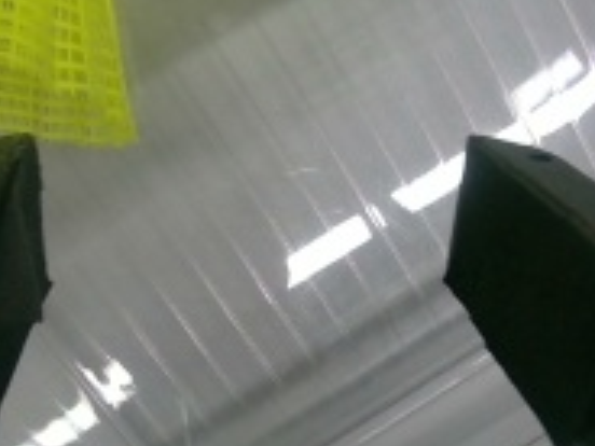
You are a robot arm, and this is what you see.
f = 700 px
Q1. Is the surface at (428, 266) nearer than 29 cm to the camera or not?
(A) Yes (B) No
A1. A

Q2. Checking: how far is the surface at (82, 69) from my camera right now?
(A) 23.9 cm (B) 12.6 cm (C) 45.6 cm
A2. B

Q3. From this vantage point, how far off is the surface at (506, 402)?
(A) 39.9 cm (B) 9.3 cm (C) 19.3 cm (D) 82.6 cm
A3. C

Q4. From this vantage point, how far off is the surface at (434, 124)?
(A) 17.1 cm (B) 70.4 cm (C) 43.9 cm (D) 27.4 cm
A4. A

